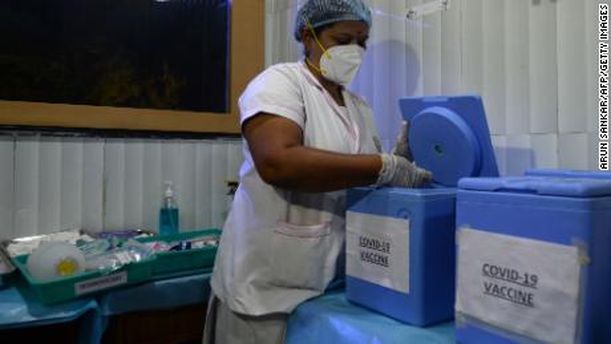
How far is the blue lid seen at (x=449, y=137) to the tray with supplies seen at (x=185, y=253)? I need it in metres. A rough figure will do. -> roughly 0.9 m
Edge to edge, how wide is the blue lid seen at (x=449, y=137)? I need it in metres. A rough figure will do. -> My estimate is 0.3 m.
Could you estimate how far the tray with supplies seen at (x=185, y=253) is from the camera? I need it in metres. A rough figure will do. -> Maybe 1.9 m.
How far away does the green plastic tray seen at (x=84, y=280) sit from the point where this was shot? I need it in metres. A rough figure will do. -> It's roughly 1.7 m from the lens.
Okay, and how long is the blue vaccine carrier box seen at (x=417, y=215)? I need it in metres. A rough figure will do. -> 0.6 m or so.
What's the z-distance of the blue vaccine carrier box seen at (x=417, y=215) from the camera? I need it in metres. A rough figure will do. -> Maybe 1.3 m.
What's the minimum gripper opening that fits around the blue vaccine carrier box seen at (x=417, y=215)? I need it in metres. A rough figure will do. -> Around 0.3 m, I'd say.
